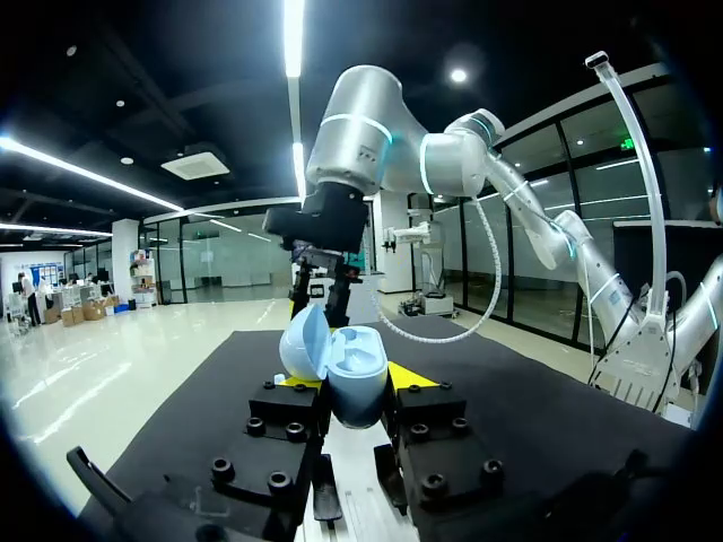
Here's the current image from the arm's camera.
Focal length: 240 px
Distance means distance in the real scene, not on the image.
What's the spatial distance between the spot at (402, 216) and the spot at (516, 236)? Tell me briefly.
About 280 centimetres apart.
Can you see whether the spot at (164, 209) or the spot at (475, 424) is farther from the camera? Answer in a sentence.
The spot at (164, 209) is more distant.
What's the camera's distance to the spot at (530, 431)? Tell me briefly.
Roughly 19 centimetres from the viewpoint.
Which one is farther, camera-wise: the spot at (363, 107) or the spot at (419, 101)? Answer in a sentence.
The spot at (419, 101) is deeper.
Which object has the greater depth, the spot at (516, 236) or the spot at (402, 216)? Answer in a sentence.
The spot at (402, 216) sits farther back.
